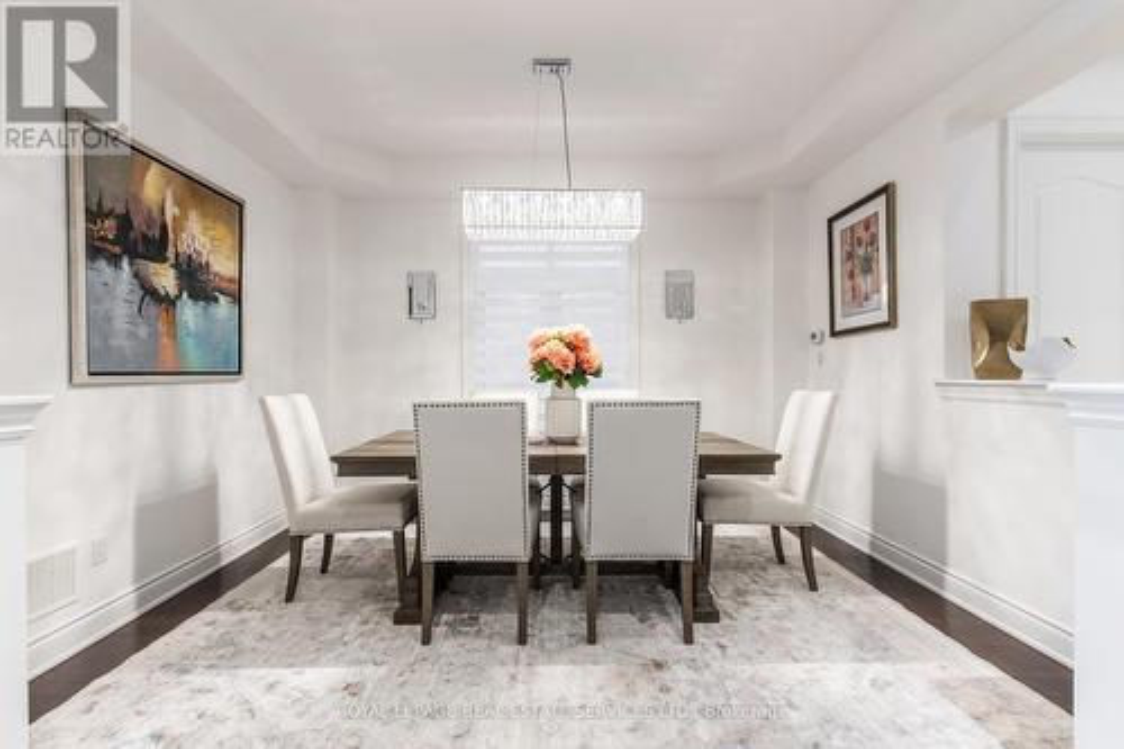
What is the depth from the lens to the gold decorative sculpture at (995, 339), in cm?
277.0
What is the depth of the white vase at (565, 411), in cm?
310.7
